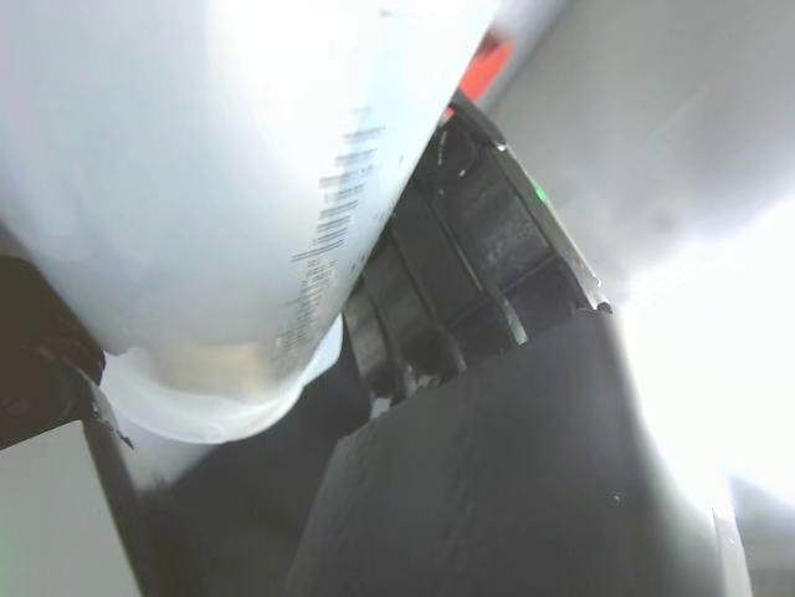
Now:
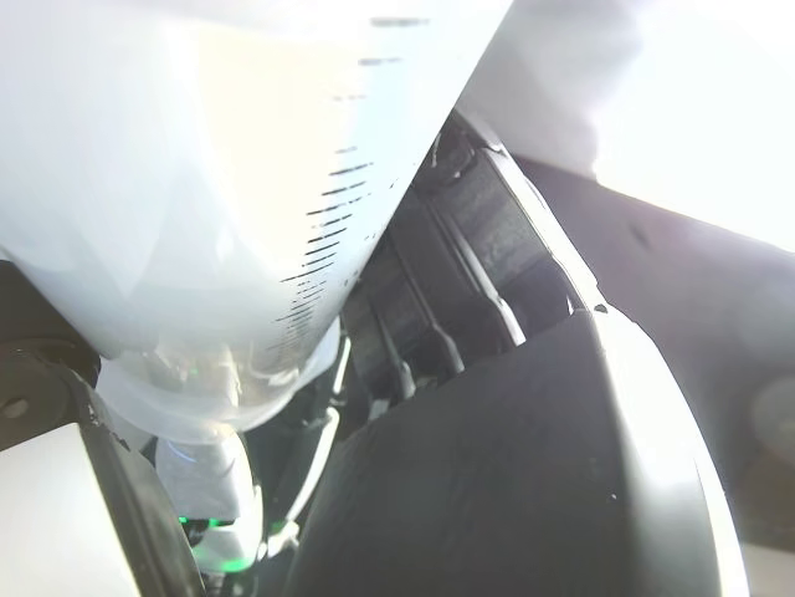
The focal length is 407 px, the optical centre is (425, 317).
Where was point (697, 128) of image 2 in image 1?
[664, 356]
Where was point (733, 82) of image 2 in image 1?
[693, 332]
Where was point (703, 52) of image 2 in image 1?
[676, 310]
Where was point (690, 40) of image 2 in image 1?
[669, 300]
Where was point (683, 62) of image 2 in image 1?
[662, 312]
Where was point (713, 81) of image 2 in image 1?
[680, 328]
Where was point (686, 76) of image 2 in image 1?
[662, 321]
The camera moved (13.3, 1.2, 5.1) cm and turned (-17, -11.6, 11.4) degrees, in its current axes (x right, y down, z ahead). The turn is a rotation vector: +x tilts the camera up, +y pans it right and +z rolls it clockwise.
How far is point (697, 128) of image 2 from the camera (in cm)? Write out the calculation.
Same point in image 1: (664, 356)
Lens distortion: small
Corrected for the turn = (664, 356) rotated by (17, 11.6, -11.4) degrees = (794, 163)
Parallax in x = 794 - 697 = 97 px
Pixels from centre = 794 - 425 = 369 px
Depth = (focal length * move right - pixels from centre * move ahead) / parallax = (407 * 13.3 - 369 * 5.1) / 97 = (5413.1 - 1881.9) / 97 = 3531.2 / 97 = 36.4 cm
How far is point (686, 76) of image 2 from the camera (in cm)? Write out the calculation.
Same point in image 1: (662, 321)
Lens distortion: small
Corrected for the turn = (662, 321) rotated by (17, 11.6, -11.4) degrees = (792, 118)
Parallax in x = 792 - 686 = 106 px
Pixels from centre = 792 - 425 = 367 px
Depth = (focal length * move right - pixels from centre * move ahead) / parallax = (407 * 13.3 - 367 * 5.1) / 106 = (5413.1 - 1871.7) / 106 = 3541.4 / 106 = 33.4 cm
